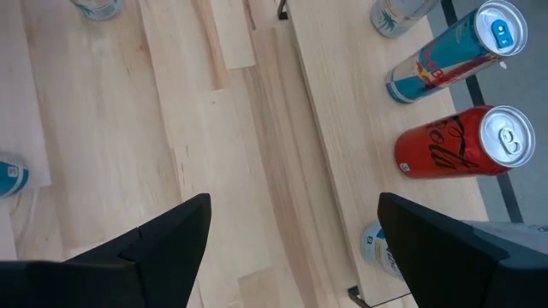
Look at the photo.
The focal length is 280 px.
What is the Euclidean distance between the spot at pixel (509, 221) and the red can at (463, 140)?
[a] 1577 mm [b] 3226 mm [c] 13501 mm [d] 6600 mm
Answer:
a
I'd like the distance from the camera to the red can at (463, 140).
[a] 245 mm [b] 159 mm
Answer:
a
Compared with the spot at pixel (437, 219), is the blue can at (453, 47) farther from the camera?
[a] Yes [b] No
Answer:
a
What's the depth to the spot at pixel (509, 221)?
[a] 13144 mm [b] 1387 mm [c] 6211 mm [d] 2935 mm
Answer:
b
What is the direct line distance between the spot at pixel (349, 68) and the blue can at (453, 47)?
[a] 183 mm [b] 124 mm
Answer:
b
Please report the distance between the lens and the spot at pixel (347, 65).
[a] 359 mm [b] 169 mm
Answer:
a
